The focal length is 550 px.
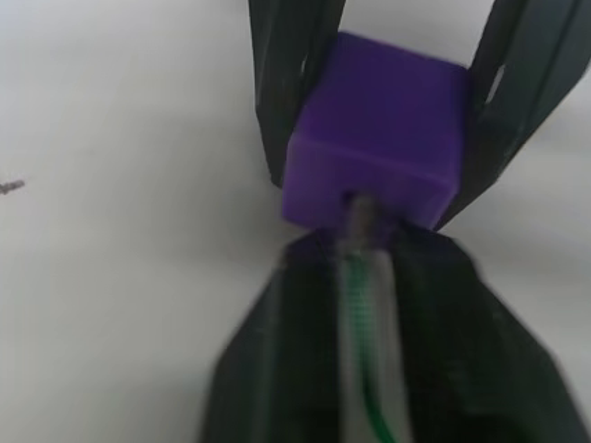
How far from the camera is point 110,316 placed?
0.357 ft

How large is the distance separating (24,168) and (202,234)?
4.5 cm

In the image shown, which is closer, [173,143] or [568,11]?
[568,11]

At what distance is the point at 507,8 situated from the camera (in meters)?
0.082

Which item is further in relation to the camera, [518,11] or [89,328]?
[89,328]

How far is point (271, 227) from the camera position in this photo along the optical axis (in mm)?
115

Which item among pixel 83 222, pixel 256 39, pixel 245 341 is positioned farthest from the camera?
pixel 83 222

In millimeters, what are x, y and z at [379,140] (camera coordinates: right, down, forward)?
(14, -13, 90)

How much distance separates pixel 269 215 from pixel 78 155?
1.85 inches

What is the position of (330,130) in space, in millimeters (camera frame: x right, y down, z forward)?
(6, -15, 90)

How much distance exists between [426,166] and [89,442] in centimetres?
7.5

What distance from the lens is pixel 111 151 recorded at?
0.413 ft

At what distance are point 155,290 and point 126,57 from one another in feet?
0.211

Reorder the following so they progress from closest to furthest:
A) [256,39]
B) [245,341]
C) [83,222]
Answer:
[245,341] → [256,39] → [83,222]

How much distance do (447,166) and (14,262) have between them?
8.8 centimetres

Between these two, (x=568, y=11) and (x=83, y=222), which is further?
(x=83, y=222)

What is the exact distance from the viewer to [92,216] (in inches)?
4.67

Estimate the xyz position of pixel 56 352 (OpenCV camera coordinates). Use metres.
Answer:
(-0.045, 0.025, 0.106)

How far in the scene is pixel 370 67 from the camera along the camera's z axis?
0.315ft

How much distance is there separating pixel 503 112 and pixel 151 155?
77 mm

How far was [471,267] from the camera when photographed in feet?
0.257

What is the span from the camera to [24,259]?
114 millimetres

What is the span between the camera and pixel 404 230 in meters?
0.090
